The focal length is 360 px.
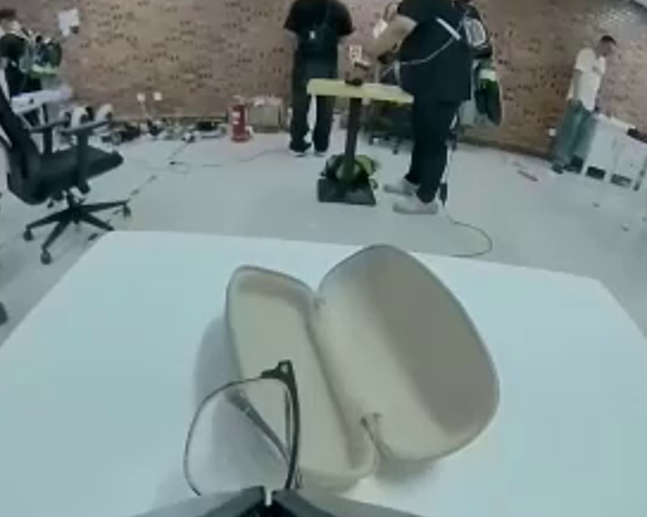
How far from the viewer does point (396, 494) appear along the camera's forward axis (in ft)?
0.569

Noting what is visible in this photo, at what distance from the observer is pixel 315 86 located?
2302 mm

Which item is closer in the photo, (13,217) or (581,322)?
(581,322)

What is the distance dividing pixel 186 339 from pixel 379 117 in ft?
13.989

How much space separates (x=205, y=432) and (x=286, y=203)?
231.5cm

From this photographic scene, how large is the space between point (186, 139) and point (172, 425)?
4.124 meters

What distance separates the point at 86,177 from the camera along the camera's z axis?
1.652 meters

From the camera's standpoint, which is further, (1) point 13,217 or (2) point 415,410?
(1) point 13,217

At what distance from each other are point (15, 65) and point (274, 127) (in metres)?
2.779

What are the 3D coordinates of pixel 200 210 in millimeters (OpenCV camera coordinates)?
(-778, -321, 2251)

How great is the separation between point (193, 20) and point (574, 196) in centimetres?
469.7

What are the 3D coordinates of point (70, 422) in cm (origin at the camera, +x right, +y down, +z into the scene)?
(-15.9, 10.1, 17.8)

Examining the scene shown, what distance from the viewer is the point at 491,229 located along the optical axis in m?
2.457

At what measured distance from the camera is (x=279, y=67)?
4231mm

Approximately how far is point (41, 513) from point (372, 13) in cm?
489.3

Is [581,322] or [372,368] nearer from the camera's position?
[372,368]

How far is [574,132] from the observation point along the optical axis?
13.714ft

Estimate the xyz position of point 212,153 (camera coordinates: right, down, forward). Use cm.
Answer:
(-102.5, -102.0, 333.0)

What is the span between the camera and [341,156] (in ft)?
8.900

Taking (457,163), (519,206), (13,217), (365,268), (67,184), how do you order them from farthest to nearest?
(457,163), (519,206), (13,217), (67,184), (365,268)

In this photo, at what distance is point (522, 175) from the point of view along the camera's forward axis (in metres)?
3.777

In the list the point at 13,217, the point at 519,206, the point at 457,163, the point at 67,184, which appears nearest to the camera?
the point at 67,184

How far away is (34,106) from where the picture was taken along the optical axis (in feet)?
6.160
